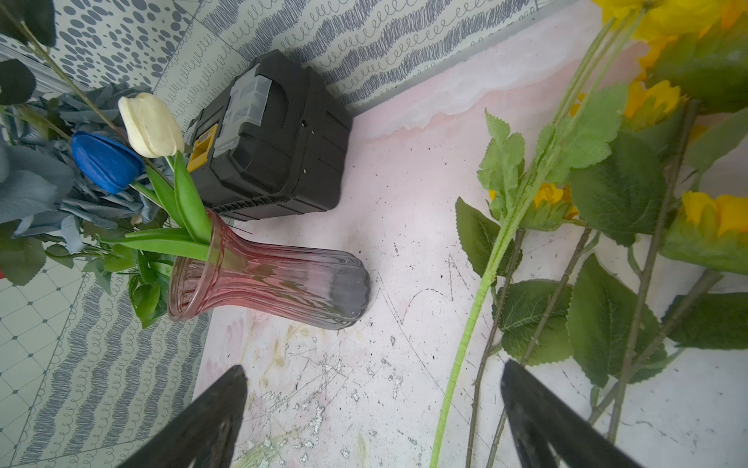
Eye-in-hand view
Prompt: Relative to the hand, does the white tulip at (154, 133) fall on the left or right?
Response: left

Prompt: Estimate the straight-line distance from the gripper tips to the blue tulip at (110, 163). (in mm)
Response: around 243 mm

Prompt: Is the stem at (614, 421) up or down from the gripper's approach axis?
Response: down

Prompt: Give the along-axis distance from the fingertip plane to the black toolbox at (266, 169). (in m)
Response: around 0.297 m

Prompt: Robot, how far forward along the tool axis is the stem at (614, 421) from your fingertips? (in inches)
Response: around 1.6 in

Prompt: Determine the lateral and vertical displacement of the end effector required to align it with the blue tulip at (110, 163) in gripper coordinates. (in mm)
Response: left 199 mm, then up 41 mm

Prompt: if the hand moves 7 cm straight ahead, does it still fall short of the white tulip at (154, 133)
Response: yes

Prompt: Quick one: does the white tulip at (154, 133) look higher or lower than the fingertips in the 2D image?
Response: higher

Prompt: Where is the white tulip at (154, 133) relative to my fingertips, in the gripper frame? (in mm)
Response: left 164 mm, then up 60 mm, then forward 142 mm

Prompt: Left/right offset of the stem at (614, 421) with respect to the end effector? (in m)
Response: right 0.163 m

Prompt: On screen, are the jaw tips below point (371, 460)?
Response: no

